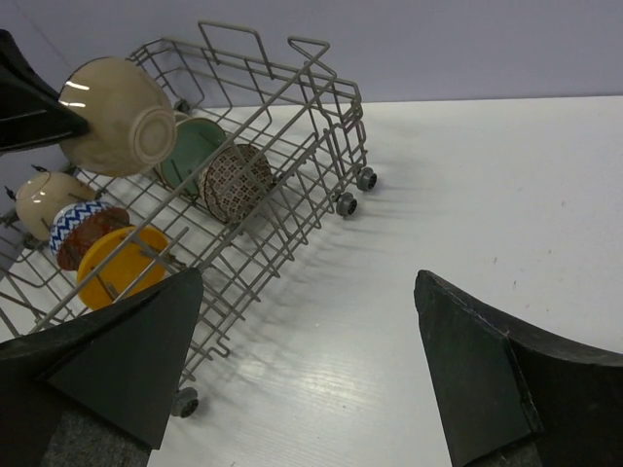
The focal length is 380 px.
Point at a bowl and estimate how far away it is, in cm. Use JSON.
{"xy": [127, 109], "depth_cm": 32.4}
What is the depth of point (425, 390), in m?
0.41
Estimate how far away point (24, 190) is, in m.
0.57
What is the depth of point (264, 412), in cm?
44.0
